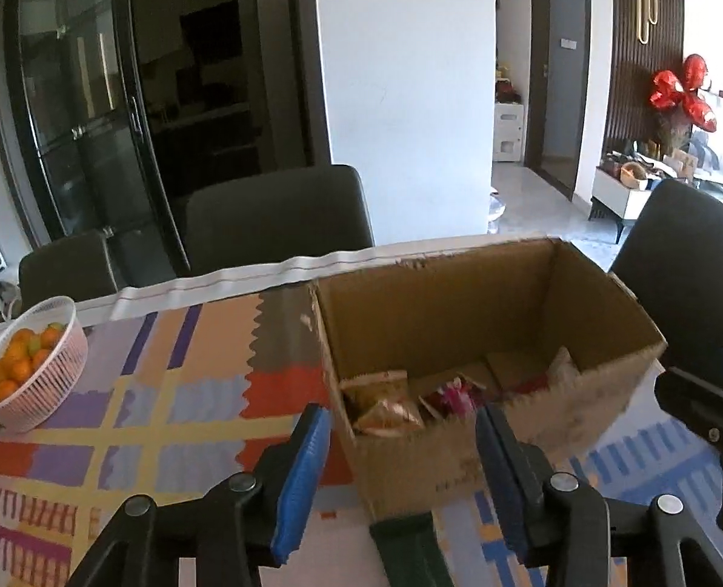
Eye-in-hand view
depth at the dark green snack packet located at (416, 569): 8.8in
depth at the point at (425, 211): 55.9in
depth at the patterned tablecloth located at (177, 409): 15.3in
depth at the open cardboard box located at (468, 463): 8.7in
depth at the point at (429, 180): 53.2in
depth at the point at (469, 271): 12.1in
